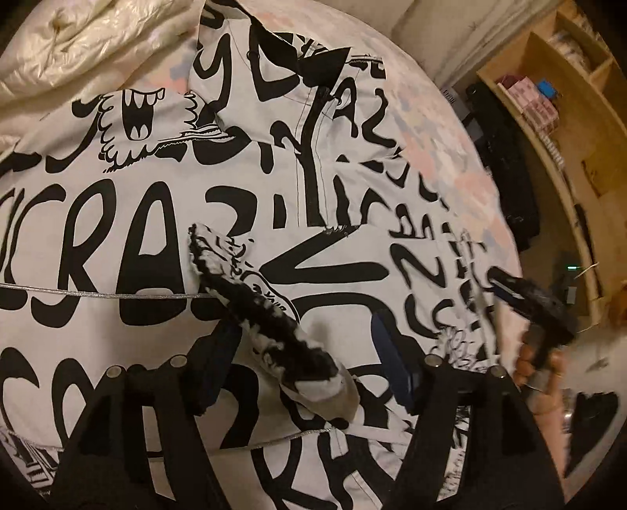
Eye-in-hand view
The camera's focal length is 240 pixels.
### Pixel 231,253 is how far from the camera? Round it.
0.16 m.

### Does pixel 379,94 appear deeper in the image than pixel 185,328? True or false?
True.

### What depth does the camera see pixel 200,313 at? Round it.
0.15 m.

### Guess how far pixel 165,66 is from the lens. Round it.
0.21 m.

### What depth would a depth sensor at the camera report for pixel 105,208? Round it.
0.13 m.

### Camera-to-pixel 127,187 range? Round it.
0.15 m.

